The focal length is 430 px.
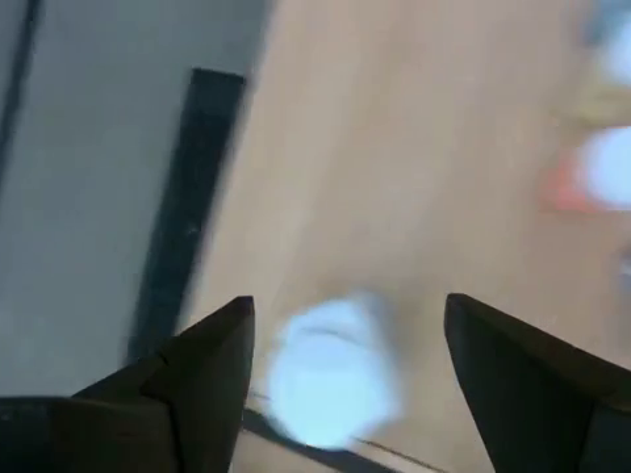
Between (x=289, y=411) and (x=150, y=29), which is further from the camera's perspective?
(x=150, y=29)

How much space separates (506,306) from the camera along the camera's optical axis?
0.20 m

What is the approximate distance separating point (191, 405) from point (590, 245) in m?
0.19

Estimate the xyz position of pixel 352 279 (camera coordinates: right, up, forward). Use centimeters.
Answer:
(1.9, -2.2, 21.8)

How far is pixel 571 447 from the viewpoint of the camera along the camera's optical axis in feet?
0.20

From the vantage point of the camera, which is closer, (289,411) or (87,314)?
(289,411)

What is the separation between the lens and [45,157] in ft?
3.87

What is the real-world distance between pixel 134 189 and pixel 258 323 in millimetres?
1014

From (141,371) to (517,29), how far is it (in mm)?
217

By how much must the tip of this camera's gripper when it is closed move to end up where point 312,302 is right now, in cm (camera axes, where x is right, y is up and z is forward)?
(-1.1, -1.4, 11.2)

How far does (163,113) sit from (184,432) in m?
1.17

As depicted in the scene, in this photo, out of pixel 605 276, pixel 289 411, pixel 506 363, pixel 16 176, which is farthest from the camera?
pixel 16 176

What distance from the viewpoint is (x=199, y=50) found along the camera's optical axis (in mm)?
1101

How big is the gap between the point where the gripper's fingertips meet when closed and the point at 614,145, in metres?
0.10

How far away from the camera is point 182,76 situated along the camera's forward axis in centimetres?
110.7

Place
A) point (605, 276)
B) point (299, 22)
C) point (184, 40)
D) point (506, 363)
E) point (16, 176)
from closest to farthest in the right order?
point (506, 363)
point (605, 276)
point (299, 22)
point (184, 40)
point (16, 176)

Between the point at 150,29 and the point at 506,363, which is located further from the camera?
the point at 150,29

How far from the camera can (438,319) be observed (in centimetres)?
20.8

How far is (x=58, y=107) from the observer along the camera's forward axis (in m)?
1.17

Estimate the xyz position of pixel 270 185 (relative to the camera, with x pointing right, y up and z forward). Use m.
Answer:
(-0.024, 0.027, 0.227)

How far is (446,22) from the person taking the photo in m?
0.21

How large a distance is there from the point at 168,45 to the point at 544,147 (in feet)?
3.73

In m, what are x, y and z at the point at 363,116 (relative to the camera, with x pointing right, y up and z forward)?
(0.024, 0.061, 0.217)

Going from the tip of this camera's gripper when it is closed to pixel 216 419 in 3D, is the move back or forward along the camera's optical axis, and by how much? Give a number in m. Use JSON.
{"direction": "back", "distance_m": 0.034}

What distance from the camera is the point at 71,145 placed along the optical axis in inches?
45.65

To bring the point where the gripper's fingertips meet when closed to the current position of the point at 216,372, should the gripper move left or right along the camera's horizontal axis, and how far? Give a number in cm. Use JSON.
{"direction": "left", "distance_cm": 2.6}

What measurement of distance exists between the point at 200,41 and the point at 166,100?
6.95 inches
